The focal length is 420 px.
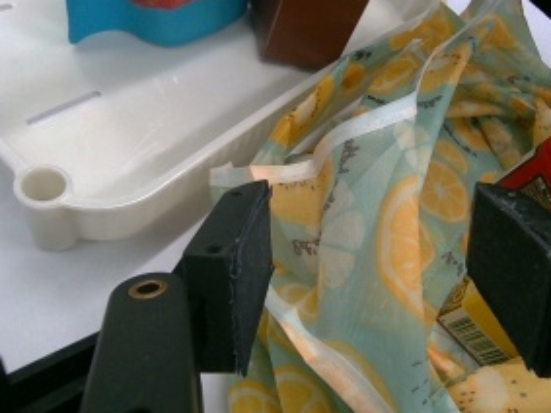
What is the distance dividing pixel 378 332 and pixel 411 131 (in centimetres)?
7.0

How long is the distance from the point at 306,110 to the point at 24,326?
0.137 meters

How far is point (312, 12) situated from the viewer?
0.764 ft

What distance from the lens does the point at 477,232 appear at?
95 mm

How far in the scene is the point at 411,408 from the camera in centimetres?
10.3

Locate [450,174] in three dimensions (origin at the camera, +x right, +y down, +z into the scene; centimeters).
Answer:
(11.8, -2.2, 27.2)

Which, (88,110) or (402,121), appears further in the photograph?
(88,110)

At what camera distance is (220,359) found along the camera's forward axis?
8.0cm

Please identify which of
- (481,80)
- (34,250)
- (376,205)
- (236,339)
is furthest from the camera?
(481,80)

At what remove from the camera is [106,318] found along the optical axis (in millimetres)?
69

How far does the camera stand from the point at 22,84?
0.207 metres

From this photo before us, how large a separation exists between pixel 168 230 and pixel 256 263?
0.112 meters

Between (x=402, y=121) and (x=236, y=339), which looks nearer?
(x=236, y=339)

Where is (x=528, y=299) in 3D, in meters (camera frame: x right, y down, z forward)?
(0.048, 0.018, 0.075)

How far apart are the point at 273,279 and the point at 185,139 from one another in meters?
0.097

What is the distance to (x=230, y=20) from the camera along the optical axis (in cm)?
26.7

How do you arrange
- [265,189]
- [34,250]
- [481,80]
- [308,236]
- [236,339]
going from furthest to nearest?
[481,80] > [34,250] > [308,236] > [265,189] > [236,339]

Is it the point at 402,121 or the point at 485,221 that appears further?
the point at 402,121

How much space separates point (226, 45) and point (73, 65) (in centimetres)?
8.5

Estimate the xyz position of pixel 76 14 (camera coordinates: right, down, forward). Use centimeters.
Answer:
(-9.3, -9.1, 21.3)

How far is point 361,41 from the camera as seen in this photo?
1.013 feet

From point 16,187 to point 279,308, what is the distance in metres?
0.093

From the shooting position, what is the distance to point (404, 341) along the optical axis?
4.35 inches
